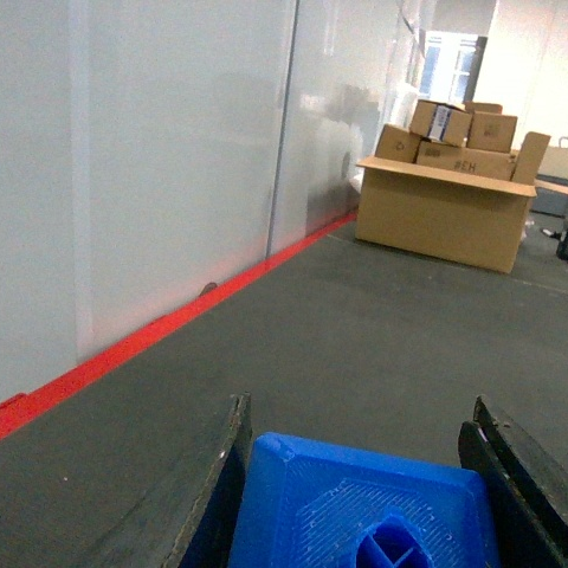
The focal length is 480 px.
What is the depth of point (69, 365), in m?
0.617
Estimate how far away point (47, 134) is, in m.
0.512
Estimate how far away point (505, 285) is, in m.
1.223
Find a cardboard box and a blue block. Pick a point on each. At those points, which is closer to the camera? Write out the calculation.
Cardboard box: pixel (491, 133), depth ~ 130.4 cm
Blue block: pixel (323, 505), depth ~ 6.9 cm
Compare the depths: 6.9 < 130.4
Closer: blue block
